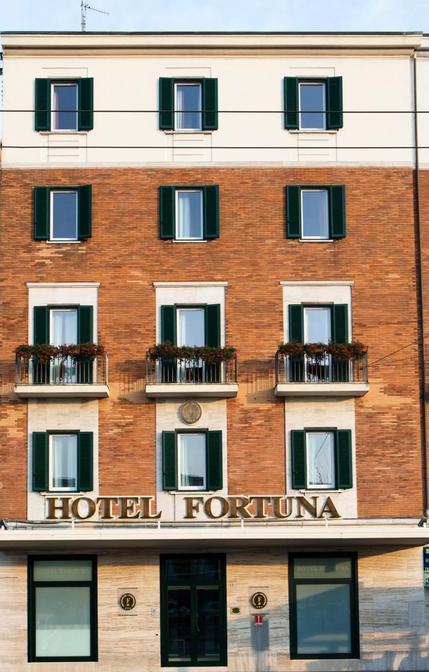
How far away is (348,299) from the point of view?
3241cm

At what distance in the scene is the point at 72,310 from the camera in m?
32.4

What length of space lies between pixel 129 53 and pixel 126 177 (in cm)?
396

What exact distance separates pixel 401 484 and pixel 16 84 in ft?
56.0

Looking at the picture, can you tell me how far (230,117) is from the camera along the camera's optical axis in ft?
108

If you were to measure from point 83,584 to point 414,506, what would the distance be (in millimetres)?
10059

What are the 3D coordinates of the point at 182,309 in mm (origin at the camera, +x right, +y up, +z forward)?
(-982, 798, 32347)

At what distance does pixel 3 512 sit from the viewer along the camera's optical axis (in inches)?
1222

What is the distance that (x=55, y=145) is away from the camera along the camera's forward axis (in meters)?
32.9

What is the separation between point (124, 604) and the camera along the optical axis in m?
30.6

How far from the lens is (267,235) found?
32.7 meters

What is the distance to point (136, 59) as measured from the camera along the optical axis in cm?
3331

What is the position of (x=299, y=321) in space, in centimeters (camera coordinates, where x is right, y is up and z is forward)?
(258, 44, 3211)

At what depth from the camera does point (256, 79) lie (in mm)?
33293

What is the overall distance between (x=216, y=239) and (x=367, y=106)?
638 cm

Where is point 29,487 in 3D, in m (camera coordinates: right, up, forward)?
(-5.46, -4.48, 31.14)

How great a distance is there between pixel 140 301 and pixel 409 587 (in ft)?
38.3

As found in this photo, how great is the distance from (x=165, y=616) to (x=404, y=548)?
23.9ft
